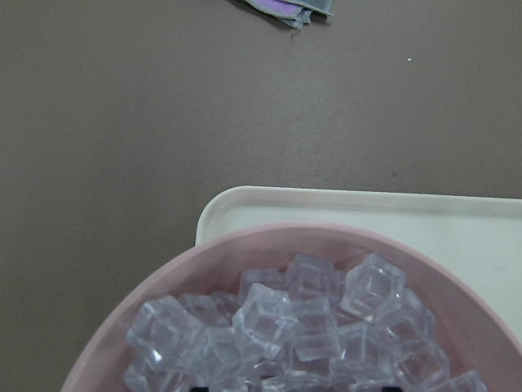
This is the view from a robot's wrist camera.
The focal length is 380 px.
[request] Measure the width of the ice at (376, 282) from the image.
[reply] Best guess: 1.2 in.
